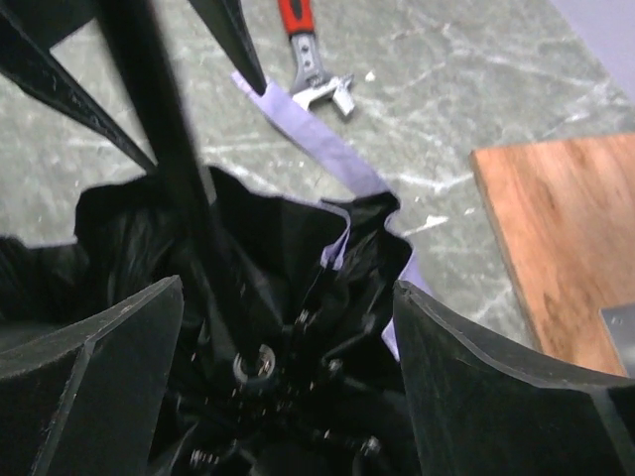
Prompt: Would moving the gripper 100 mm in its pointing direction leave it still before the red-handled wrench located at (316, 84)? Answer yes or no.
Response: yes

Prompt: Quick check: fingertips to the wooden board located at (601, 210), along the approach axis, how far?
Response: 201 mm

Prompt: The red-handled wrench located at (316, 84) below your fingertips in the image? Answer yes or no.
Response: no

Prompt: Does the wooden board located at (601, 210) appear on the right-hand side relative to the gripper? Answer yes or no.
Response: yes

